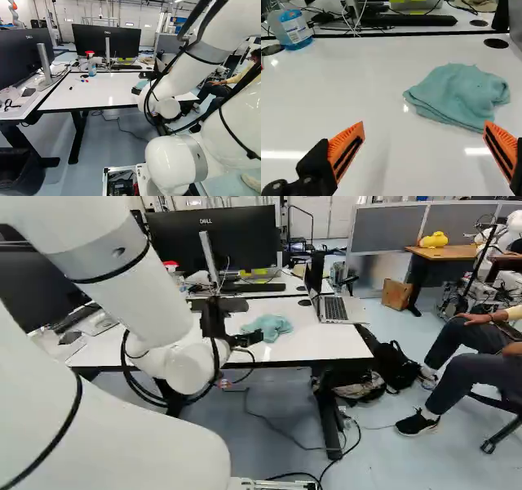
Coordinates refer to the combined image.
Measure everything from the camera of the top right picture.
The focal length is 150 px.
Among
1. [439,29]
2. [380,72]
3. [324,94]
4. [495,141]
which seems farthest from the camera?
[439,29]

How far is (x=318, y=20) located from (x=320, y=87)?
512 mm

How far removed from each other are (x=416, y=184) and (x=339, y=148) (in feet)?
0.414

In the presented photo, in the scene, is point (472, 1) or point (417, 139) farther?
point (472, 1)

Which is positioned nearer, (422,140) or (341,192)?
(341,192)

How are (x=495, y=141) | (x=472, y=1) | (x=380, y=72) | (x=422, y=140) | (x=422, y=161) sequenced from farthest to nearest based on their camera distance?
(x=472, y=1) → (x=380, y=72) → (x=422, y=140) → (x=422, y=161) → (x=495, y=141)

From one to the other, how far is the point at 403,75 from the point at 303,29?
0.434m

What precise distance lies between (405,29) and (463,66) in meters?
0.409

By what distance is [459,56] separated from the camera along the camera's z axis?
1.476 feet

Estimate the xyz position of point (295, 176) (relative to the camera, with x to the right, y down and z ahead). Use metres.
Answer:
(-0.135, 0.113, 0.250)

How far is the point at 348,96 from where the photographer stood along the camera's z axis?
37.6 centimetres

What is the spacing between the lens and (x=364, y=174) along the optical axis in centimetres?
23.3

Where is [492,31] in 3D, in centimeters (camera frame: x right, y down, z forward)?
(43.8, -29.0, 57.4)

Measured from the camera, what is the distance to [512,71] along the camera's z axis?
1.183ft

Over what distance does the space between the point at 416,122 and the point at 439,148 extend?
0.221ft

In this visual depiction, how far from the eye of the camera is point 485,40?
20.35 inches

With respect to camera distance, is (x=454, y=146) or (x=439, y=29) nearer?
(x=454, y=146)

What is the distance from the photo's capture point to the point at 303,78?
460mm

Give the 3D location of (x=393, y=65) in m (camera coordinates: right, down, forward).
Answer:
(0.008, -0.097, 0.457)

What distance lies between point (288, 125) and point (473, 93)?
35.7 cm

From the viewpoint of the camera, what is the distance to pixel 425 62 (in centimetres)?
45.0

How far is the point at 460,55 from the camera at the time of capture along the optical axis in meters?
0.455

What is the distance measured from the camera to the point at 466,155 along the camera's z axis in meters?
0.223
